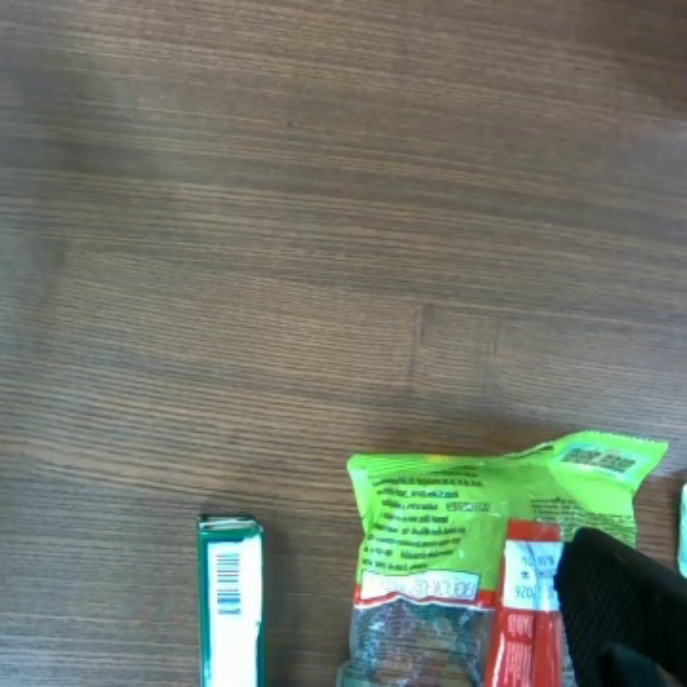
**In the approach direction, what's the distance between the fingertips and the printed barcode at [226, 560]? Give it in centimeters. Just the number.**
10.1

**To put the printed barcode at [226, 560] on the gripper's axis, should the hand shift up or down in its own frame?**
down

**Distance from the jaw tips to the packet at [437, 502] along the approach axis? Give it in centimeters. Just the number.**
11.8

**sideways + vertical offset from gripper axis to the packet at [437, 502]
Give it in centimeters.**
right by 7.1, down by 8.8

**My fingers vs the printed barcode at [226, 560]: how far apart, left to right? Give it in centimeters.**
left by 1.0

